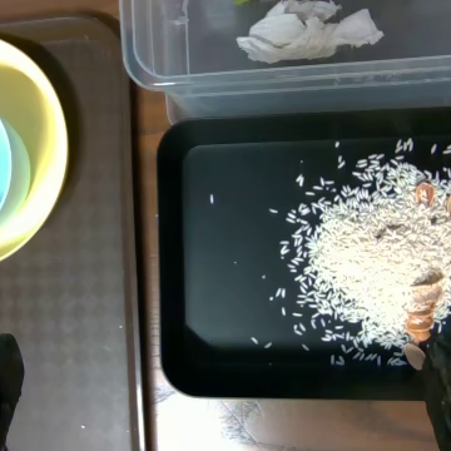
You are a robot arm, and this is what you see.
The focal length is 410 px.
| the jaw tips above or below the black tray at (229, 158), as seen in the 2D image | below |
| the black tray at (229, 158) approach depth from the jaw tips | 0.232 m |
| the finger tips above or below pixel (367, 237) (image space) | below |
